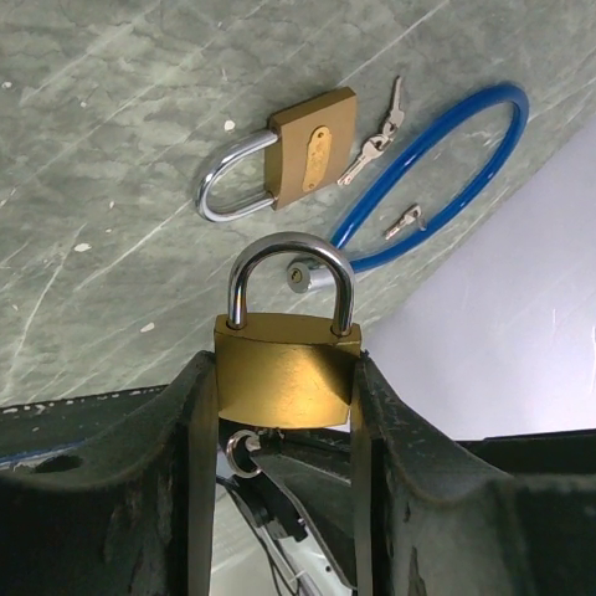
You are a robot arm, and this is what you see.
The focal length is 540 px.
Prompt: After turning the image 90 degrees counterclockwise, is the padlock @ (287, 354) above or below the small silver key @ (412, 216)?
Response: Below

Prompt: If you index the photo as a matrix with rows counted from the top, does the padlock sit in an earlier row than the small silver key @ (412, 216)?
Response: No

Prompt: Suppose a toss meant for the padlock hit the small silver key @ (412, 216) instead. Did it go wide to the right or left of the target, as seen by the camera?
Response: Right

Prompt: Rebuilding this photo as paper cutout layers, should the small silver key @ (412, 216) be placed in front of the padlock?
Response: No

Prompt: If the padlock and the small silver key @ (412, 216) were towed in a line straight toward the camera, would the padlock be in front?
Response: Yes

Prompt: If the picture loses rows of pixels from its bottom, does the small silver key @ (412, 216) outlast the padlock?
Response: Yes

